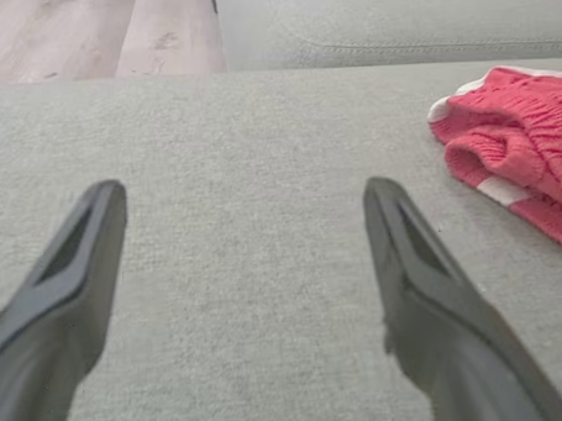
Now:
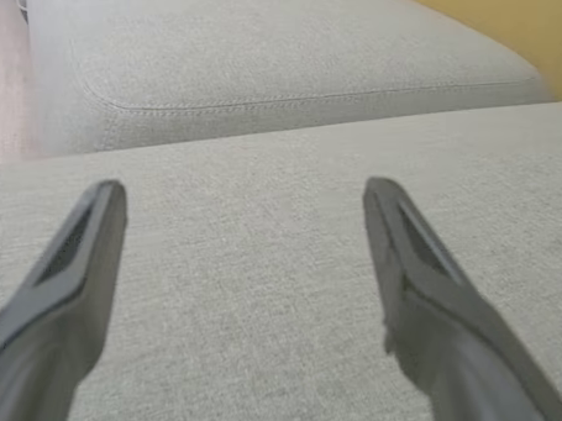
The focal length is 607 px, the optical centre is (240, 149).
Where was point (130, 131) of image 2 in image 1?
[321, 63]
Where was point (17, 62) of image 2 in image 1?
[201, 26]
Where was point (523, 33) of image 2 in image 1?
out of view
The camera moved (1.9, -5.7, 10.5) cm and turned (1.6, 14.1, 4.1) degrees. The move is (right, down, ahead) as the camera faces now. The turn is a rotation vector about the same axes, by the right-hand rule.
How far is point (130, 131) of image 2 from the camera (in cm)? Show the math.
In image 1: (321, 63)
Lens distortion: small
With the camera's turn undone = (321, 63) rotated by (-1.6, -14.1, -4.1) degrees = (165, 80)
Disparity in y = 80 - 131 = -51 px
Pixels from centre = 80 - 149 = -69 px
Depth = (focal length × move down - pixels from centre × move ahead) / disparity = (607 × (-5.7) - (-69) × 10.5) / (-51) = (-3459.9 - (-724.5)) / (-51) = -2735.4 / (-51) = 53.6 cm
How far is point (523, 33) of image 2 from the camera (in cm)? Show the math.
In image 1: out of view, so can't triangulate
Depth ≈ 78.6 cm
